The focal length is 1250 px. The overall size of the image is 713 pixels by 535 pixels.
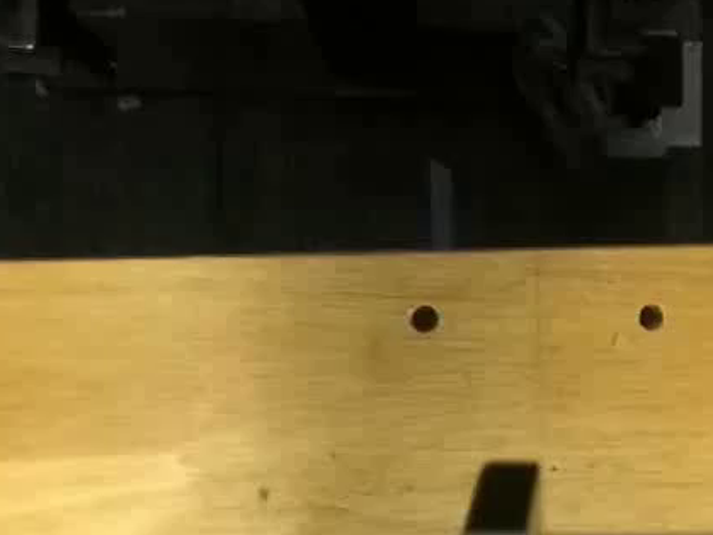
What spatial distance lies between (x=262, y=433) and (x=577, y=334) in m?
0.11

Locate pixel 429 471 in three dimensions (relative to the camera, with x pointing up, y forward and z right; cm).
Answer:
(-7.2, 44.2, 2.6)

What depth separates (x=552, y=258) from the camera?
1.451 feet

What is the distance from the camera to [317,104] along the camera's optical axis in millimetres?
1295

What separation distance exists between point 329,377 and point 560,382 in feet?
0.26

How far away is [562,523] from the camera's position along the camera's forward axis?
17.26 inches

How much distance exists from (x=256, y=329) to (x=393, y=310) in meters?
0.05

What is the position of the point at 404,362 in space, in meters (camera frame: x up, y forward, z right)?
(-0.033, 0.443, 0.017)

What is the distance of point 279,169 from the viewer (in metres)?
1.30

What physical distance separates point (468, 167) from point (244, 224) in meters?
0.23

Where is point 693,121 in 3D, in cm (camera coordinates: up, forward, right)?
(14.7, 121.6, 33.2)

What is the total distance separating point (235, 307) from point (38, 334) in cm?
6.4

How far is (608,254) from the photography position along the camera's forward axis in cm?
44.1

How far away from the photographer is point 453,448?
44.1 centimetres

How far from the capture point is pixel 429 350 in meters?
0.44

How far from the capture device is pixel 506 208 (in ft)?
4.21

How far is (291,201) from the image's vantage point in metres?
1.30
